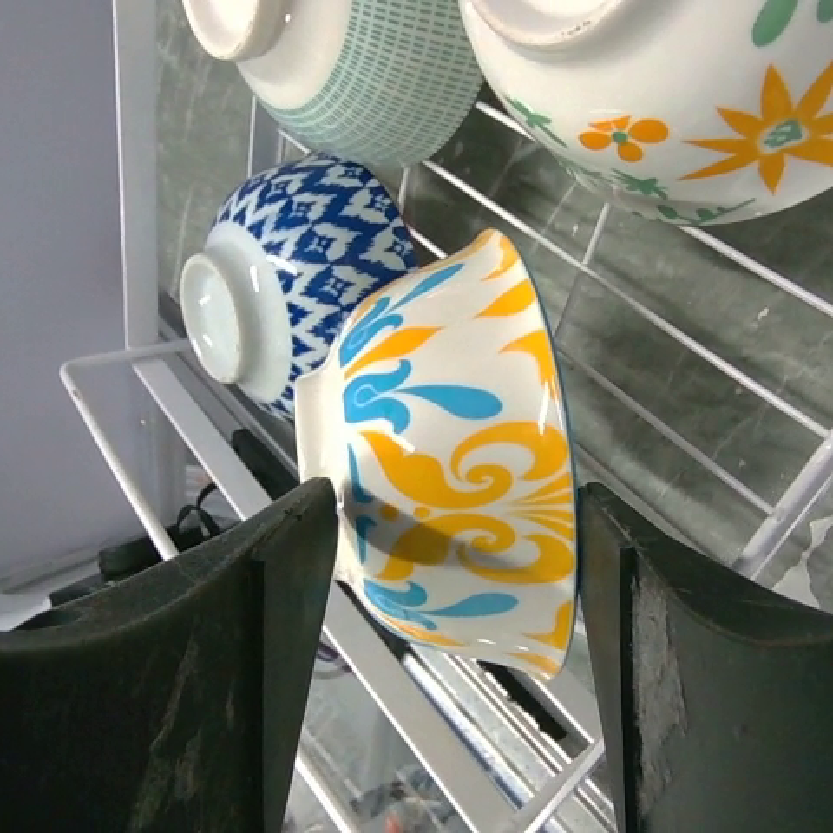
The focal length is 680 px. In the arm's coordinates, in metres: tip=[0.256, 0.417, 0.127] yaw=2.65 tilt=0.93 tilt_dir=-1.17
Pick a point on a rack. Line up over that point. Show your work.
Rack: pixel (455, 759)
Going straight down, the gripper lands at: (467, 488)
Offset right in the image ≈ -0.019 m
Offset up in the image ≈ -0.103 m
Image right, in the arm's axes = (cos(yaw), sin(yaw)) = (cos(2.65), sin(2.65)) = (-0.882, 0.472)
Image up, in the arm's axes = (-sin(yaw), cos(yaw)) = (-0.472, -0.882)
Move = offset right · image right + offset up · image up = -0.019 · (-0.882, 0.472) + (-0.103) · (-0.472, -0.882) = (0.065, 0.082) m
New position = tip + move = (0.256, 0.417) + (0.065, 0.082) = (0.321, 0.499) m
Distance to move = √(0.065² + 0.082²) = 0.105 m
Lined up before the move (within 0.02 m)? 0.105 ≥ 0.02, so no
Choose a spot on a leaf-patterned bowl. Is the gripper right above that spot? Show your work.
Leaf-patterned bowl: pixel (698, 111)
Going straight down, the gripper lands at: (467, 488)
Offset right in the image ≈ 0.028 m
Offset up in the image ≈ 0.076 m
Image right, in the arm's axes = (cos(yaw), sin(yaw)) = (cos(2.65), sin(2.65)) = (-0.882, 0.472)
Image up, in the arm's axes = (-sin(yaw), cos(yaw)) = (-0.472, -0.882)
Move = offset right · image right + offset up · image up = 0.028 · (-0.882, 0.472) + 0.076 · (-0.472, -0.882) = (-0.061, -0.054) m
New position = tip + move = (0.256, 0.417) + (-0.061, -0.054) = (0.195, 0.363) m
Distance to move = √((-0.061)² + (-0.054)²) = 0.081 m
Lined up (within 0.02 m)? 0.081 ≥ 0.02, so no
